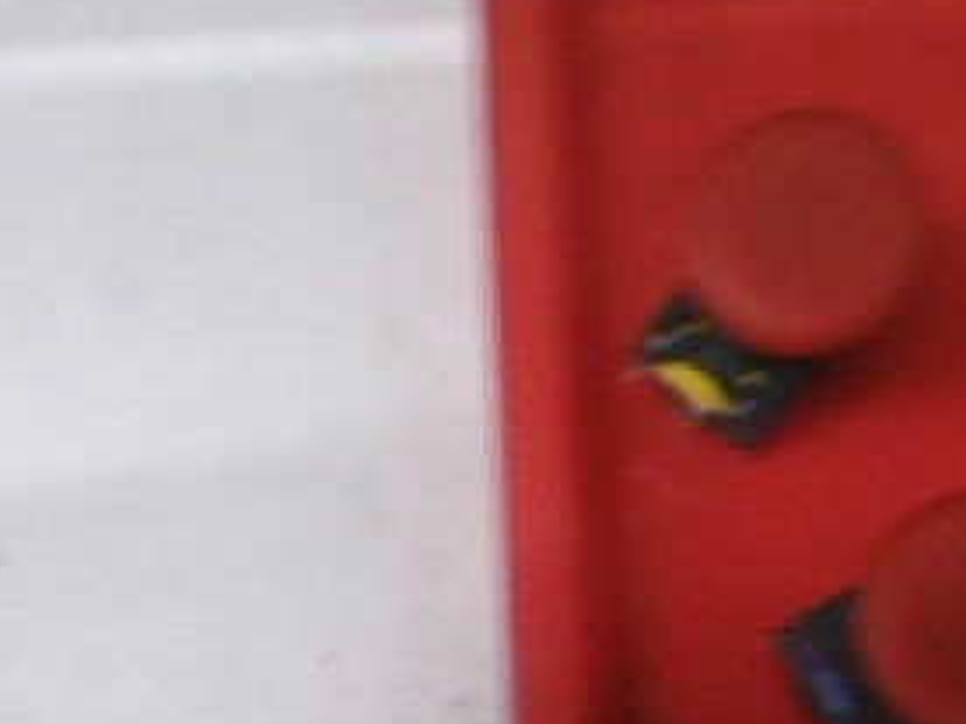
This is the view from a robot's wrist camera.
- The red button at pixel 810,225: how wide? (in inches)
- 1.4 inches
